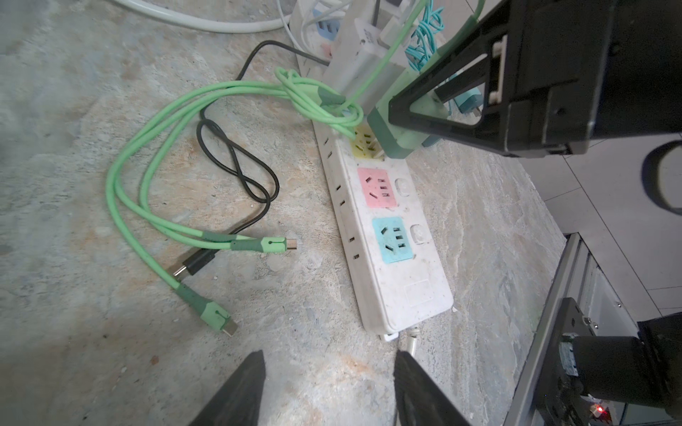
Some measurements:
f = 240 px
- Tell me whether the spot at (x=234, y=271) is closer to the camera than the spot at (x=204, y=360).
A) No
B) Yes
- A)
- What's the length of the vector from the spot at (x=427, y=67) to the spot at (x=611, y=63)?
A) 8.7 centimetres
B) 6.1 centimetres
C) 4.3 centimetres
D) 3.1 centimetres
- A)
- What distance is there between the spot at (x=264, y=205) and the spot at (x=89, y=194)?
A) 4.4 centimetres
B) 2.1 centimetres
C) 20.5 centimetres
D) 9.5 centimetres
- D)
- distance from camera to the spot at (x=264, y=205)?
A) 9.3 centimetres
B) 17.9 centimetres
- B)
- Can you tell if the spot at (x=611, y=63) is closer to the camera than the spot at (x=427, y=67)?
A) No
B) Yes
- B)
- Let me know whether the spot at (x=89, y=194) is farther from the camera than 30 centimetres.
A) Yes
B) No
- B)
